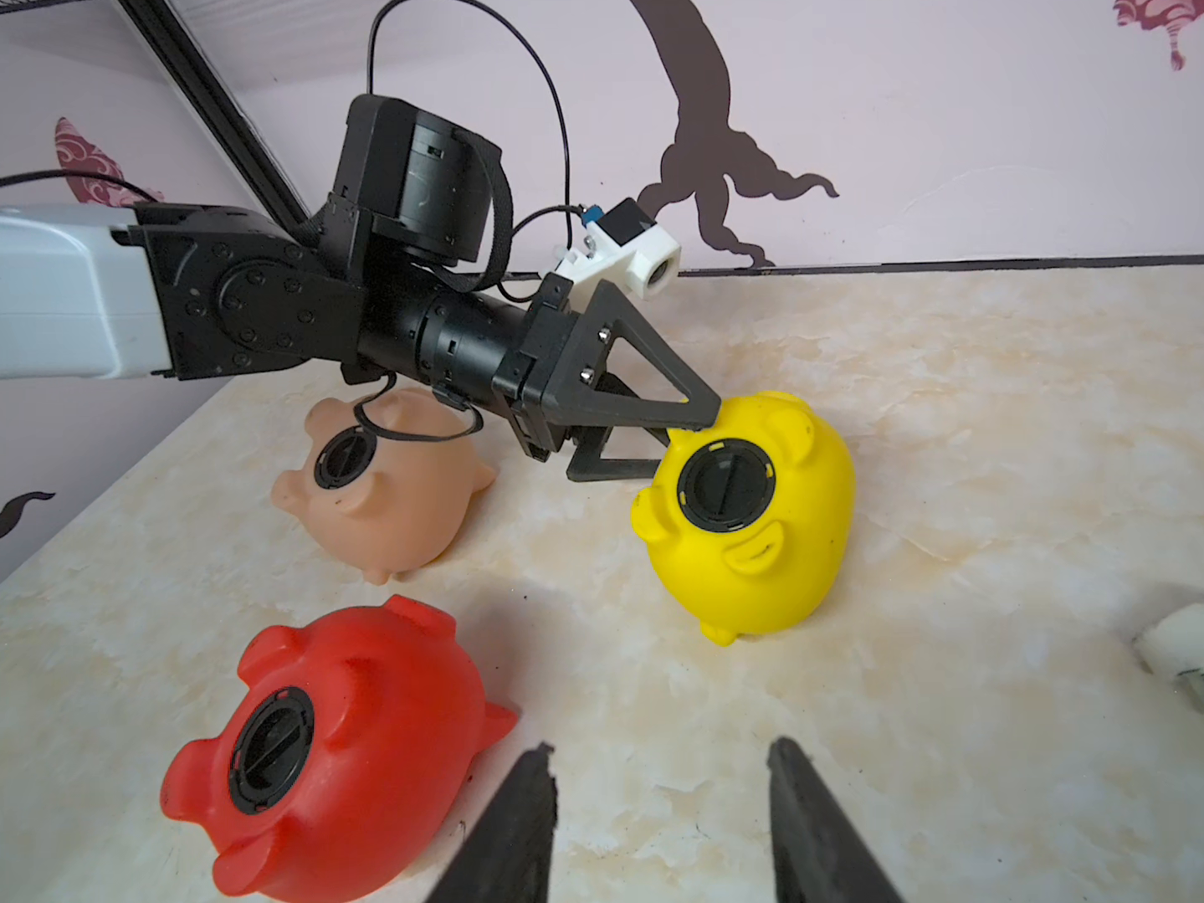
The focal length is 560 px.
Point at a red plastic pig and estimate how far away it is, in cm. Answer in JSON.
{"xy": [319, 792], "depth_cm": 21.6}
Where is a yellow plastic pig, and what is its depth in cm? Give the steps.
Pixel: (742, 512)
Edges: (656, 571), (851, 460)
Span in the image = sqrt((851 - 656)^2 + (571 - 460)^2) = 224 px
Real span: about 10.5 cm
Distance = focal length * real span / span in the image = 560 * 10.5 / 224 = 26.2 cm
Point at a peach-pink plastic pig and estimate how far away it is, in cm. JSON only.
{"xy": [386, 520], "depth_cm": 33.9}
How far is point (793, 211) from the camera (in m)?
0.541
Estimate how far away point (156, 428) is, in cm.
66.9
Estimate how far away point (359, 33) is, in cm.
57.9
